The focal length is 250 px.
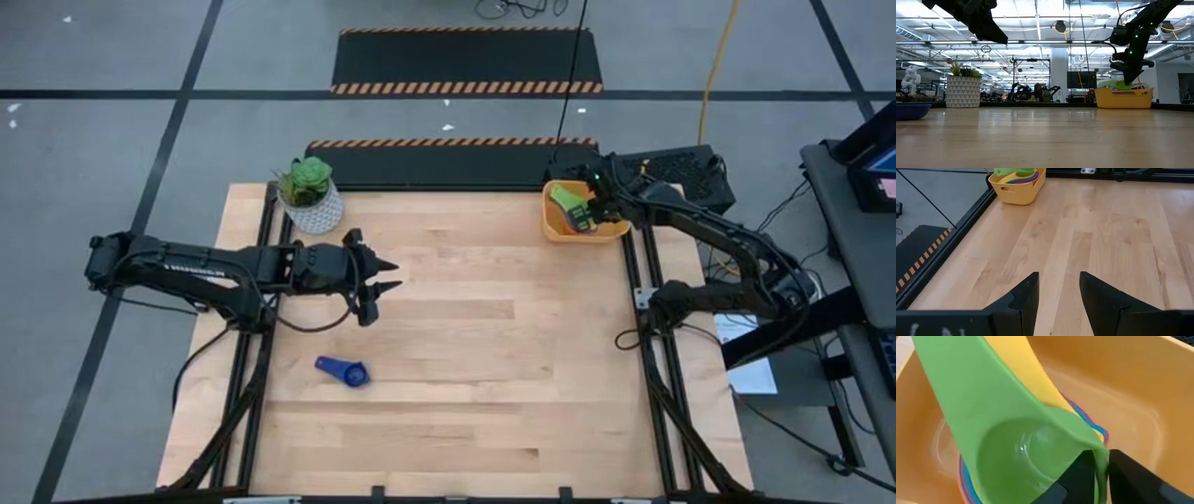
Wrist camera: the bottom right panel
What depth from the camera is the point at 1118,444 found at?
0.196m

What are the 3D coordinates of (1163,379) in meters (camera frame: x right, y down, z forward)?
(0.080, -0.027, 0.161)

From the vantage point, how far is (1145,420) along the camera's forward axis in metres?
0.200

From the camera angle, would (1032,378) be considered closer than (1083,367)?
Yes

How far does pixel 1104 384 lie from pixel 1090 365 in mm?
24

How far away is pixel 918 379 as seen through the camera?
0.166 m

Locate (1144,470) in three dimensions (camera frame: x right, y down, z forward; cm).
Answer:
(3.3, 1.7, 8.0)

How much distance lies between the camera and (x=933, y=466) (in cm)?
19.6

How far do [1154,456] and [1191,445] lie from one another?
3.5 cm

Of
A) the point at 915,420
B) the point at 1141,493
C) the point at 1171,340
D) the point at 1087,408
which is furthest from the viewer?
the point at 1087,408

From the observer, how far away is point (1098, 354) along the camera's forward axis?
0.544ft

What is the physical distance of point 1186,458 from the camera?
16.7 centimetres

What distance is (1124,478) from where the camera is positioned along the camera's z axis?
0.077 metres

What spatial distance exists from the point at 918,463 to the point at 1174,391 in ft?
0.605

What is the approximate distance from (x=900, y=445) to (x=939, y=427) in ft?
0.115

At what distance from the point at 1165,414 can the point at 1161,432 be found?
0.015 metres

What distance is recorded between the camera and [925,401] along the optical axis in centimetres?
18.2

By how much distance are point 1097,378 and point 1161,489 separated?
5.53 inches

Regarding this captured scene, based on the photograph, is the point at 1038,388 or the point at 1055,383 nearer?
the point at 1038,388

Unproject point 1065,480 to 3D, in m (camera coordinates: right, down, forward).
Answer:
(0.006, 0.018, 0.075)

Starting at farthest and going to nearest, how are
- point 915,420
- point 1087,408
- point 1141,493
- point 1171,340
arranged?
point 1087,408 > point 915,420 > point 1171,340 > point 1141,493

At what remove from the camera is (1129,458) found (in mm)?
93

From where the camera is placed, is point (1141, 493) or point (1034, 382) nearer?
point (1141, 493)
